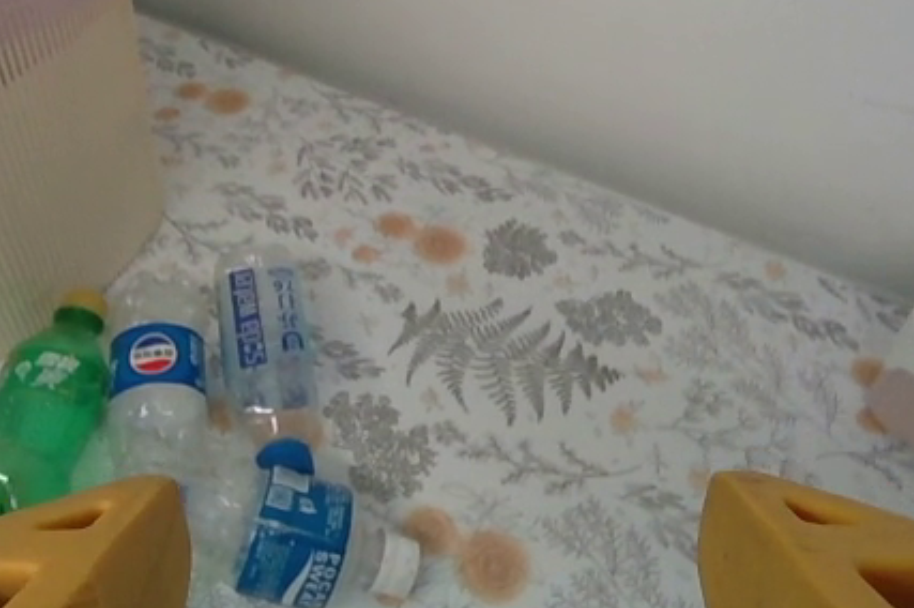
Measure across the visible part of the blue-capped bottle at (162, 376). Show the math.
Physical size ≈ 5.3 cm
Edges: (112, 376), (206, 376)
Size in the image = 206 - 112 = 94 px
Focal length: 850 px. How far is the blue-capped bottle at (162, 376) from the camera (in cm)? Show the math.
Distance from the camera = focal length × physical size / size in the image = 850 × 5.3 / 94 = 47.9 cm
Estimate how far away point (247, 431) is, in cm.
48.9
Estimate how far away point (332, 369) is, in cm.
56.3
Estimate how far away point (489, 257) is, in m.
0.644
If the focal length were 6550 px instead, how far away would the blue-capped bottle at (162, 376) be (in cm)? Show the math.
Distance from the camera = focal length × physical size / size in the image = 6550 × 5.3 / 94 = 369.3 cm
